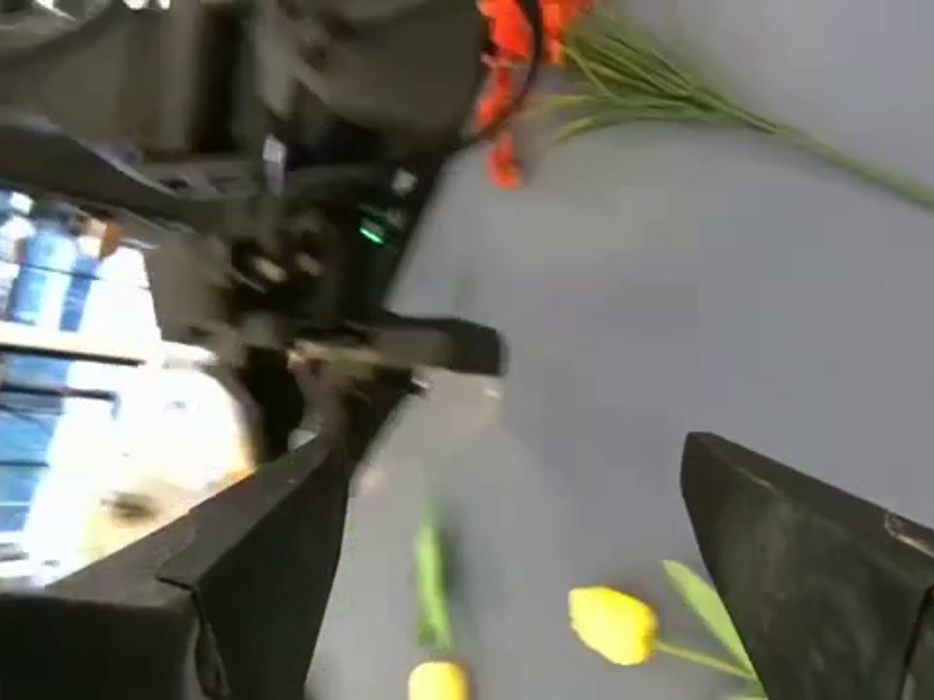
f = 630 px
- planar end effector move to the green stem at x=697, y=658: Right 108 mm, down 189 mm
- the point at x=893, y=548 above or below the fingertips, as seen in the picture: Below
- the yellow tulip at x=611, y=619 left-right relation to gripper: Right
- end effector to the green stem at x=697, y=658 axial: 142 mm
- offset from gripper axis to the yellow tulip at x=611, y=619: Right 69 mm, down 180 mm
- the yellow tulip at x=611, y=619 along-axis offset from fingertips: 159 mm
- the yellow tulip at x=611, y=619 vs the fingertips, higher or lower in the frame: Lower
